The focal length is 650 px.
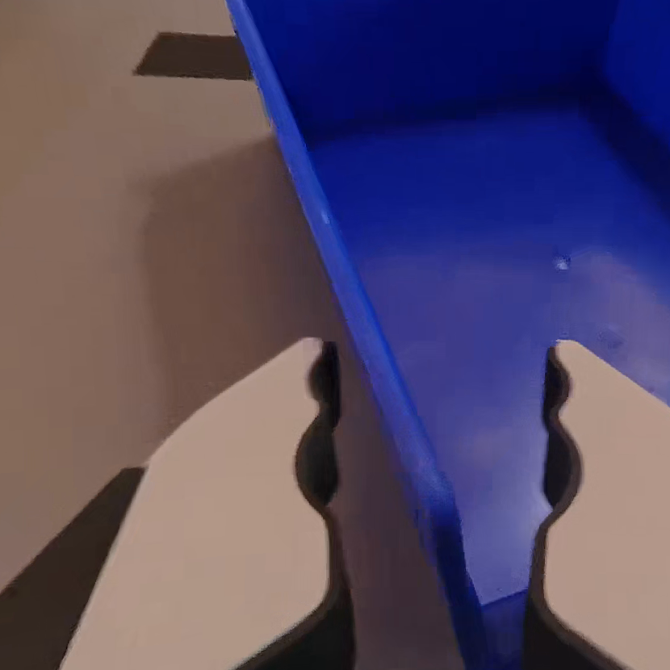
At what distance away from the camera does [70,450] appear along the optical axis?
0.227 m

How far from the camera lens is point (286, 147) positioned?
0.530 feet

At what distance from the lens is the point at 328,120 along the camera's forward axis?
0.344 meters

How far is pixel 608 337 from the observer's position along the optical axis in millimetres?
235

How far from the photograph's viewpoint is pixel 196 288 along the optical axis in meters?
0.274

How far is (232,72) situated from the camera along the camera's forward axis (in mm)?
387

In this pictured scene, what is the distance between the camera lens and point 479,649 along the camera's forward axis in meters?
0.114

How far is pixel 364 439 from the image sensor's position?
21.7 centimetres

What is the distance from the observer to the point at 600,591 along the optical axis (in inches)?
2.65
